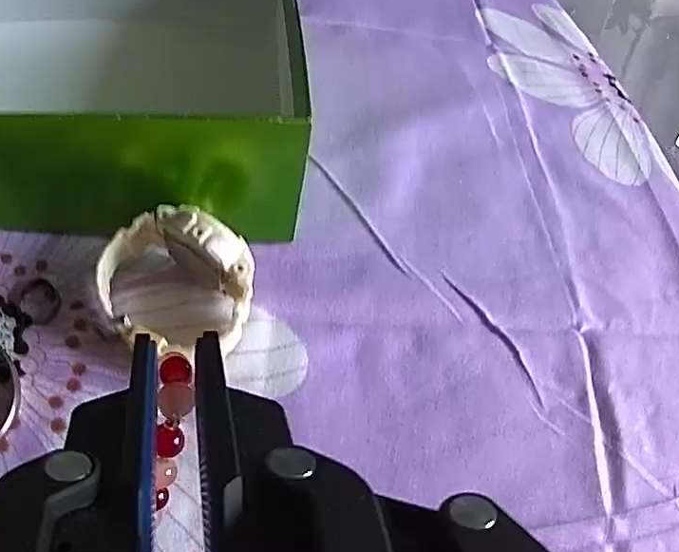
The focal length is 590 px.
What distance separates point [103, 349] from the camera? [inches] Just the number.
8.8
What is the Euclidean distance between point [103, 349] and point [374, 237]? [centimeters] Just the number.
13.8
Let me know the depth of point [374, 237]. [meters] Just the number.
0.286
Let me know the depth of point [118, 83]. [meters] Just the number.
0.322
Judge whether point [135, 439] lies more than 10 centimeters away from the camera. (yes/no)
no
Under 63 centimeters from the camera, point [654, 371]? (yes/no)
yes
